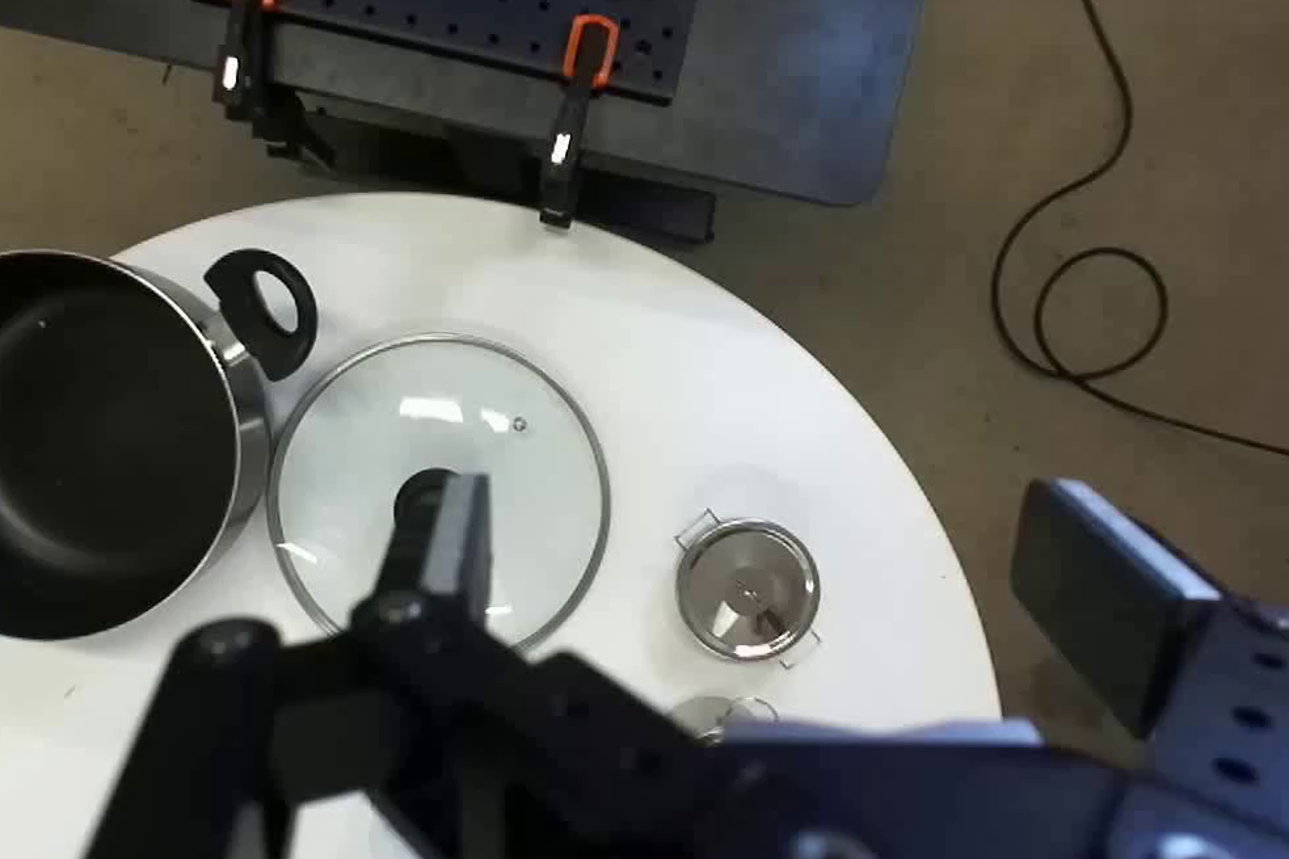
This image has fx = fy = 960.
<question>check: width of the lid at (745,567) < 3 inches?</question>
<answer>no</answer>
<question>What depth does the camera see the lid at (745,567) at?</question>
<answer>It's 648 millimeters away.</answer>
